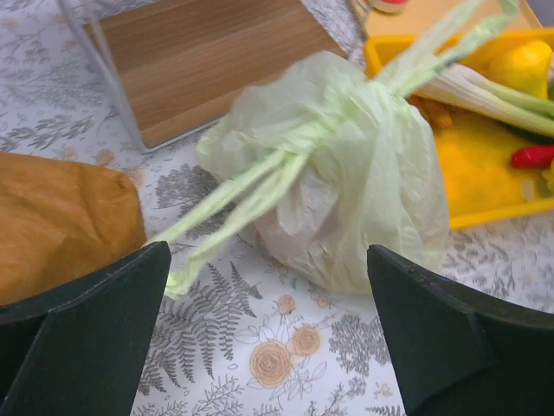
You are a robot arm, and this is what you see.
Quick one: depth of pixel (396, 295)? No need to be exact.
Answer:
12 cm
Estimate depth: pixel (252, 207). No need to be exact.
Answer:
24 cm
Pixel (86, 226): more than 60 cm from the lens or not?
Answer:
no
Estimate the distance that separates pixel (396, 295) and pixel (248, 211). No need to be exact.
Answer:
14 cm
Is pixel (248, 211) nearer to the point the photo was taken from than pixel (537, 256)?
Answer:
yes
What's the camera depth reading for pixel (228, 219)? No need to be exact.
Answer:
24 cm
What depth does the camera see pixel (415, 20) at? No need to be exact.
Answer:
51 cm
